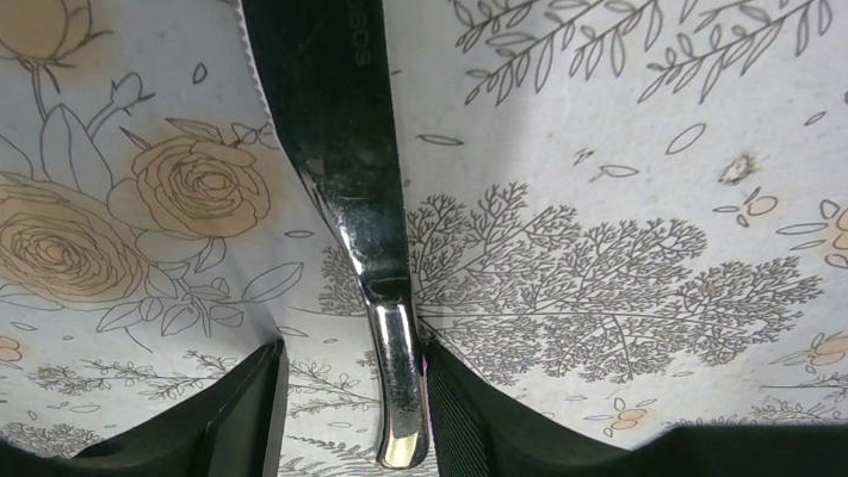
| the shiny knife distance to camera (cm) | 7.9 |
